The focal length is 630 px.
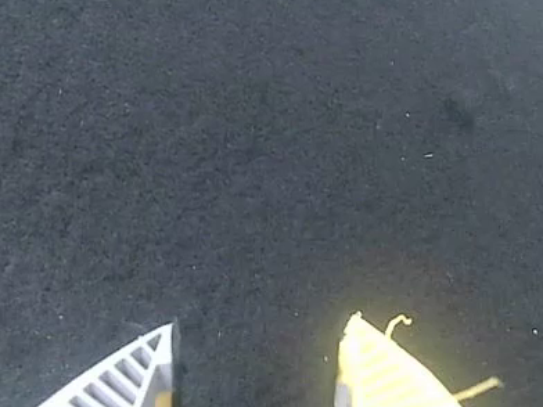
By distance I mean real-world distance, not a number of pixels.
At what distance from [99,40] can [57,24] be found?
2.0 cm

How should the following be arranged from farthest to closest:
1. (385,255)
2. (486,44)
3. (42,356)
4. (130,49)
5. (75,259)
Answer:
1. (486,44)
2. (130,49)
3. (385,255)
4. (75,259)
5. (42,356)

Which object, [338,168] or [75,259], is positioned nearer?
[75,259]

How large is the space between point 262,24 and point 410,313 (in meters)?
0.155

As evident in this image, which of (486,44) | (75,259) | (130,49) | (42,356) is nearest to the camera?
(42,356)

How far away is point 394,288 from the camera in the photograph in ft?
0.742

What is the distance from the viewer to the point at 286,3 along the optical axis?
313mm

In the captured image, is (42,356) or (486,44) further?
(486,44)

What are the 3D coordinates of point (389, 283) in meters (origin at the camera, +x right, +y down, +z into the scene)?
(0.042, 0.029, 0.227)

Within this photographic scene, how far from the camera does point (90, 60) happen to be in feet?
0.856

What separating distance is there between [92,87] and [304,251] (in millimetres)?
108

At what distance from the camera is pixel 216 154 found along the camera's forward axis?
9.67 inches

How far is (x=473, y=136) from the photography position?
283 millimetres

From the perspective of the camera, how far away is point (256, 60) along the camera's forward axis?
0.931ft

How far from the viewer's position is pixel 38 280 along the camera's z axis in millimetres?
198

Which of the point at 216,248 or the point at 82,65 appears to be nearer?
the point at 216,248

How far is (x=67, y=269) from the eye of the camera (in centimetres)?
20.3

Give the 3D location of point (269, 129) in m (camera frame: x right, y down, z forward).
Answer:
(-0.001, -0.030, 0.259)

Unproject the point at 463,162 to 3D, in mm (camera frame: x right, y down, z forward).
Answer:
(81, -17, 272)

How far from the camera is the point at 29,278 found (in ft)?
0.649

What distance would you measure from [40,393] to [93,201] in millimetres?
70

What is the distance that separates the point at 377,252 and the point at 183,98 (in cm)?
10.0

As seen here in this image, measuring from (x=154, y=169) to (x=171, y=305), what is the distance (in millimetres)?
57
